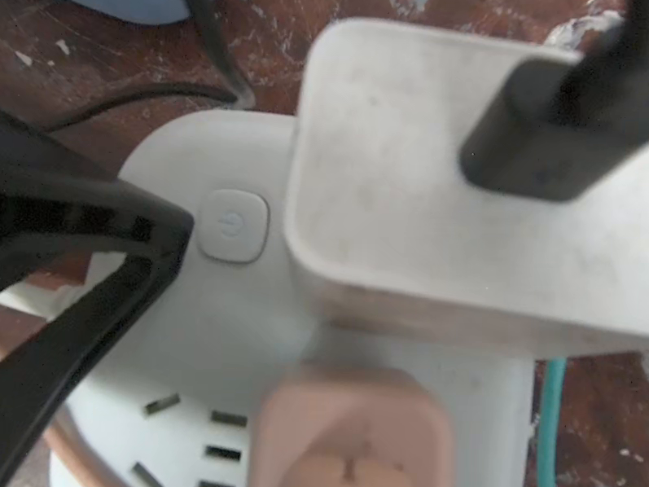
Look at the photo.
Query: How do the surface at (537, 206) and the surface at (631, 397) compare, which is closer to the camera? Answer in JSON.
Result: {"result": "surface at (537, 206)"}
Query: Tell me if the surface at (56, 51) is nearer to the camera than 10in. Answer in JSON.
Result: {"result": true}
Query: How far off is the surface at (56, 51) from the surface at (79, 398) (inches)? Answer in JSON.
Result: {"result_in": 3.7}
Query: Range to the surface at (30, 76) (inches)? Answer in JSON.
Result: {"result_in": 6.2}
